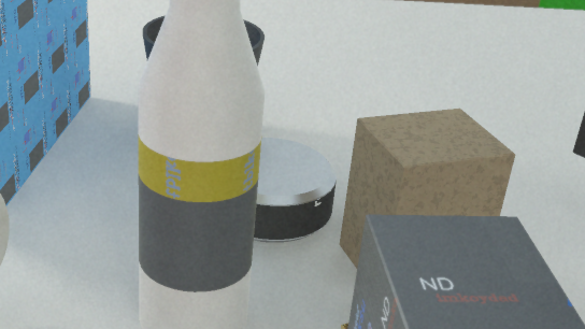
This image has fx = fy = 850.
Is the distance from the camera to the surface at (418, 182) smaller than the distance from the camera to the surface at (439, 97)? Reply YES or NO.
YES
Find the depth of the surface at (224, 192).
Approximately 399 millimeters
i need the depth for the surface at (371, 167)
Approximately 487 millimeters
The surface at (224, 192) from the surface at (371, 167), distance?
Approximately 118 millimeters
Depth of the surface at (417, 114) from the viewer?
Approximately 508 millimeters
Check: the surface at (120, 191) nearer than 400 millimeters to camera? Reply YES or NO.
NO
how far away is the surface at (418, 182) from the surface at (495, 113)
Approximately 305 millimeters
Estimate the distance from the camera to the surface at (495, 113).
Approximately 740 millimeters
